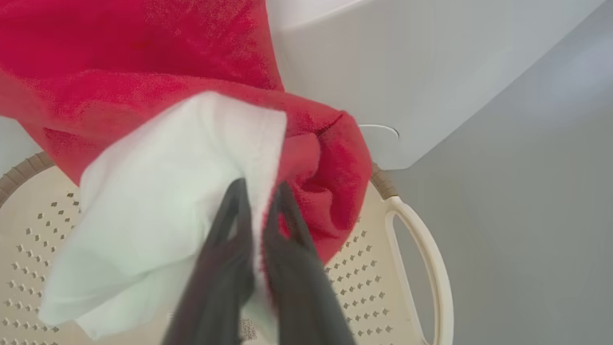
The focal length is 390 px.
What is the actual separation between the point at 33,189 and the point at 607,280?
2.183 ft

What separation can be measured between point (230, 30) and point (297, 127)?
62 millimetres

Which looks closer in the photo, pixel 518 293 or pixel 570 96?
pixel 518 293

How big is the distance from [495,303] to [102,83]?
494 mm

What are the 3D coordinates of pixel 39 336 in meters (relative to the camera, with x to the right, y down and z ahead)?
(-0.211, 0.132, 0.286)

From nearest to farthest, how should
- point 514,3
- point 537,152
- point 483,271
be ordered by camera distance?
point 514,3
point 483,271
point 537,152

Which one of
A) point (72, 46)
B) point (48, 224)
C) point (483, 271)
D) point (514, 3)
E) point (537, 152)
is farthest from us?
point (537, 152)

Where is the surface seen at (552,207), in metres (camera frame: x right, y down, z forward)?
(0.335, 0.048, 0.572)

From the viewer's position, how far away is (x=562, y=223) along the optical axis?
0.57m

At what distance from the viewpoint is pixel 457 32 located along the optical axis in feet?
0.85

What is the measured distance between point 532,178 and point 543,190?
0.067ft

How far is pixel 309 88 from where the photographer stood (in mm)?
280

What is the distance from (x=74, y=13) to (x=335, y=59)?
0.534ft

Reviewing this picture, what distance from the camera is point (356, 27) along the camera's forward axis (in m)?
0.23

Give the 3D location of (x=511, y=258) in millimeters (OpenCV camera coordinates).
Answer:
(252, 107, 516)

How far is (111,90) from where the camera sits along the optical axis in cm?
12.7

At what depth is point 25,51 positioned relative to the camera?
12.7 cm

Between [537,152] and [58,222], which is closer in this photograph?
[58,222]

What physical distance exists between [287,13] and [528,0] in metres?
0.15

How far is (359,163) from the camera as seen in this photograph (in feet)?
0.47

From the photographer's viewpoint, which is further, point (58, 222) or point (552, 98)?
point (552, 98)

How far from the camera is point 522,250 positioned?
526mm

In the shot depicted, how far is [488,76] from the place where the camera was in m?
0.32
